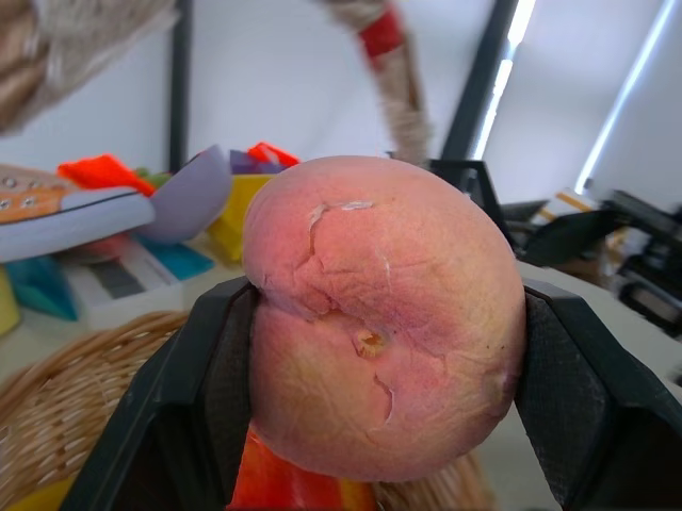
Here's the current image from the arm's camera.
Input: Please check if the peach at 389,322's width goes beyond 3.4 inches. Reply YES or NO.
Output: NO
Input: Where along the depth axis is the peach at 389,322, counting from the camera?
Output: around 2.9 inches
